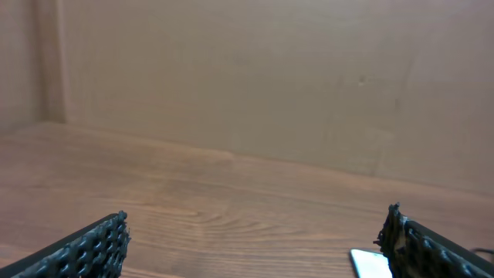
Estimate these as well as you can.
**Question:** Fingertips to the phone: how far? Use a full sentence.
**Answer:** The straight-line distance between the gripper tips and the phone is 0.341 m.

